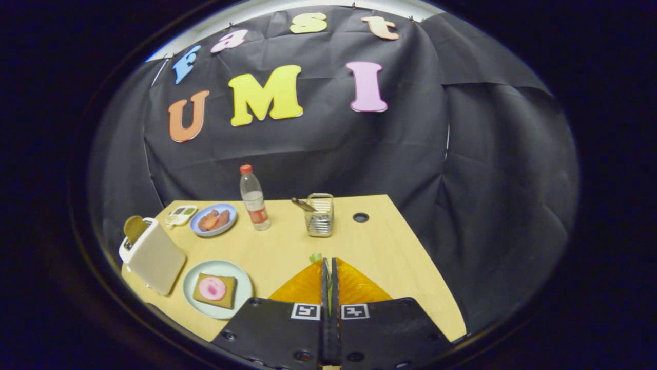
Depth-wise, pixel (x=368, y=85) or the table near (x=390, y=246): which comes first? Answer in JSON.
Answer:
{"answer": "table near (x=390, y=246)"}
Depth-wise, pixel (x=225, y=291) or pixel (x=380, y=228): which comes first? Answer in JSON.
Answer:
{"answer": "pixel (x=225, y=291)"}
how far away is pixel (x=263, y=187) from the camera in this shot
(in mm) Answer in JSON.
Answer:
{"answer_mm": 770}
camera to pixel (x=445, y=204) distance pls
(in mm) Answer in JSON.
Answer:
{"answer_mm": 692}
